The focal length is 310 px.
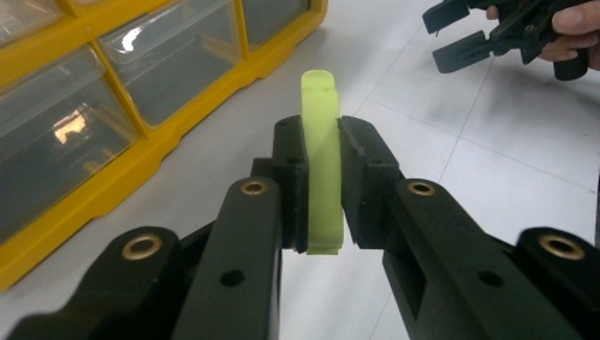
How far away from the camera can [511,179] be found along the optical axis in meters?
0.250

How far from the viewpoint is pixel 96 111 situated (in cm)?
19.7

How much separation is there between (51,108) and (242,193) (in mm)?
167

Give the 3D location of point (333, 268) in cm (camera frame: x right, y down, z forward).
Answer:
(2.2, 6.6, 20.6)

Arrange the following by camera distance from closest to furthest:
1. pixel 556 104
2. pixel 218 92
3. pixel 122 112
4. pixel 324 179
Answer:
pixel 324 179 → pixel 122 112 → pixel 218 92 → pixel 556 104

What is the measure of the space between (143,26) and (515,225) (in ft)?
0.951

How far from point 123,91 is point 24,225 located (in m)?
0.104

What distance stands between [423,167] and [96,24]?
0.805 ft

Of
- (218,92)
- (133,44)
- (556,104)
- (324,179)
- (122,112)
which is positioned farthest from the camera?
(556,104)

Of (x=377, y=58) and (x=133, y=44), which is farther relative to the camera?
(x=377, y=58)

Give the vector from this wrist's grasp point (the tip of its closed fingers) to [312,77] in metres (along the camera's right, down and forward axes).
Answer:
(0.000, -0.029, 0.002)

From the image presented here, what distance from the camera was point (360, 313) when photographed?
7.48 inches

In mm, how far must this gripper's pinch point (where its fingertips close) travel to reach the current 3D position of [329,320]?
126

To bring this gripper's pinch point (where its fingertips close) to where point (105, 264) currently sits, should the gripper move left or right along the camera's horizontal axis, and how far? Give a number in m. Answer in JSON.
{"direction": "left", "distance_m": 0.042}

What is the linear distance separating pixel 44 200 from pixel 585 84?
19.44 inches

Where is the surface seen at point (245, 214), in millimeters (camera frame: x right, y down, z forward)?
(-12, 10, 69)

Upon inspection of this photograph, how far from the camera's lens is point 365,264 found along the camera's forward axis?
0.681ft

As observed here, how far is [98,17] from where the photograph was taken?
0.547ft

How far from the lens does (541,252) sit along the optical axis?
0.060 meters

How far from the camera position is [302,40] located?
363mm

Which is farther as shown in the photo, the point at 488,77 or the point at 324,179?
the point at 488,77

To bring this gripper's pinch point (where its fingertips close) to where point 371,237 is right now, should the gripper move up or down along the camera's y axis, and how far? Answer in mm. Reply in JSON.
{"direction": "down", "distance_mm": 24}

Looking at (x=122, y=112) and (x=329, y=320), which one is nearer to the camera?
(x=329, y=320)

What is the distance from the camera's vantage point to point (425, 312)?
2.50 inches

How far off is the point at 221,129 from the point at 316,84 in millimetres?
185

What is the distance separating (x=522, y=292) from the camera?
0.050 metres

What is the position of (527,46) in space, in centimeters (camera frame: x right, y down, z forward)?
(17.9, -9.8, 24.0)
